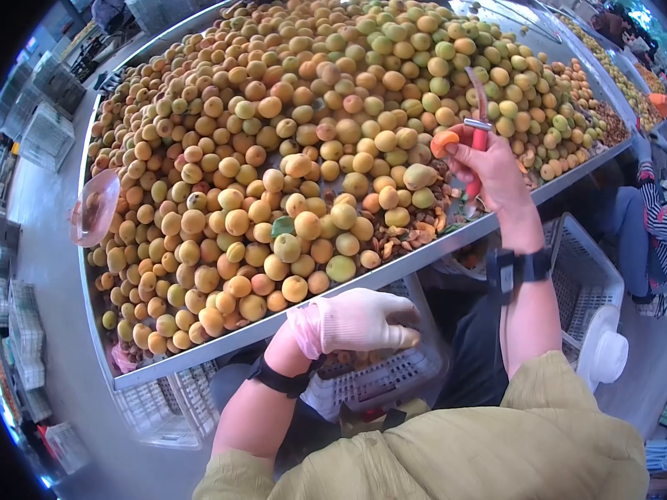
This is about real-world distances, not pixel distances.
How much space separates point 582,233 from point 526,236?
698 mm

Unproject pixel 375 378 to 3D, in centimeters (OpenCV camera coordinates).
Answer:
(10.7, 34.7, 62.6)

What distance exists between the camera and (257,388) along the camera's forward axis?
0.243 meters

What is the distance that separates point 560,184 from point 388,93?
423 millimetres

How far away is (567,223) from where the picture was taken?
1.797 ft

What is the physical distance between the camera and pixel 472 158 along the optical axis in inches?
9.86

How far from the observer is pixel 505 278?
9.55 inches

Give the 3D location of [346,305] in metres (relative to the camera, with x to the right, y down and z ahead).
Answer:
(0.013, 0.058, 0.265)

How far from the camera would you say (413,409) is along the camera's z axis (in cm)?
42.6

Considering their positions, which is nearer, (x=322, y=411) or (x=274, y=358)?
(x=274, y=358)

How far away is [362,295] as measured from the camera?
0.920ft

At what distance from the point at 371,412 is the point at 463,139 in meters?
0.532

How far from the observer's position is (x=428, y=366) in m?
0.557

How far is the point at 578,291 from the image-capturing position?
2.483 feet

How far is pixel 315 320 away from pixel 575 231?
2.911 feet

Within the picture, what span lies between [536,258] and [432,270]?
50.4cm

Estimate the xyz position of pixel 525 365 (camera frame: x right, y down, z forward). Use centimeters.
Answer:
(24.3, 15.0, 23.6)

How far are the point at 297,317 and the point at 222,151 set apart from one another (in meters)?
0.333

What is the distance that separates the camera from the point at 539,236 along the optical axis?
0.765 feet

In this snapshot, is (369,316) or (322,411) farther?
(322,411)
